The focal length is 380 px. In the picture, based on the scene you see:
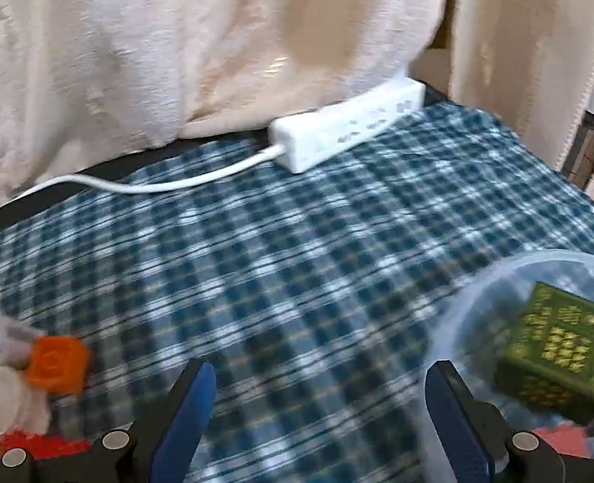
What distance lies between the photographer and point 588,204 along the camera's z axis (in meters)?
0.29

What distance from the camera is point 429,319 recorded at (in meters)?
0.22

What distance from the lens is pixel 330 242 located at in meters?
0.27

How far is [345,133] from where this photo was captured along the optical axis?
0.34m

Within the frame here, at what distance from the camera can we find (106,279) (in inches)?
10.10

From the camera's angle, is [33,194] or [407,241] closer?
[407,241]

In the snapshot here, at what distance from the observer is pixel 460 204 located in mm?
293

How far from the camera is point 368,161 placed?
34.0 cm

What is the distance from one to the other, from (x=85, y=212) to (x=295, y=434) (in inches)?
10.90

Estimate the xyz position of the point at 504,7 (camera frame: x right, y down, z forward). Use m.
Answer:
(0.266, -0.316, 0.370)

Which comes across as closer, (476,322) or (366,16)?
(476,322)

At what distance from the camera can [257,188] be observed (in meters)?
0.32

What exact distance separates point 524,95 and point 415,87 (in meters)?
0.19

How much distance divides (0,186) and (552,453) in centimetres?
47.4

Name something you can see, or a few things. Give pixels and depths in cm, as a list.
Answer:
- curtain (133, 3): 21.3 cm

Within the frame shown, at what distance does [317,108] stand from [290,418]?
0.25m

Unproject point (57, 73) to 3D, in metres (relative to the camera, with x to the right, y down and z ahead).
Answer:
(-0.194, -0.138, 0.237)
